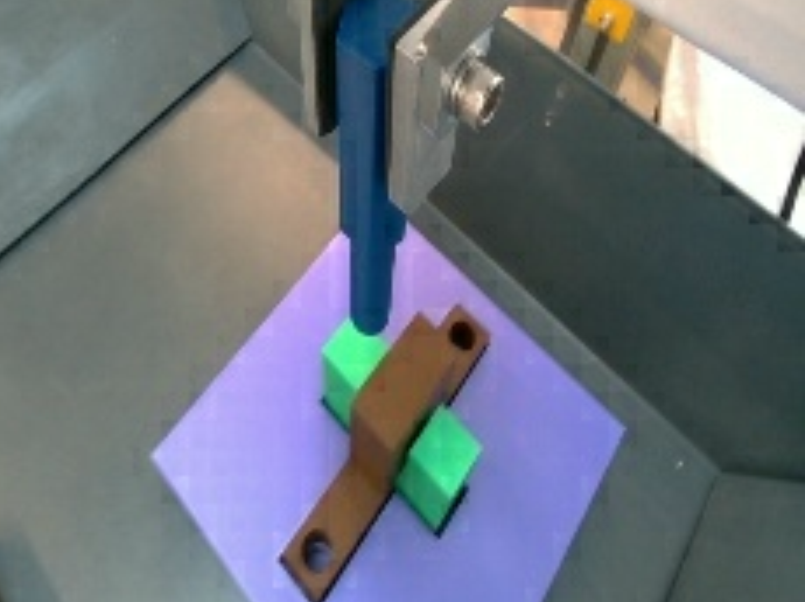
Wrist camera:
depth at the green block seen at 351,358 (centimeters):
33.4
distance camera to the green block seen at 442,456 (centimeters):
31.0
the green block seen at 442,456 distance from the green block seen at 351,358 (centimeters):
6.8
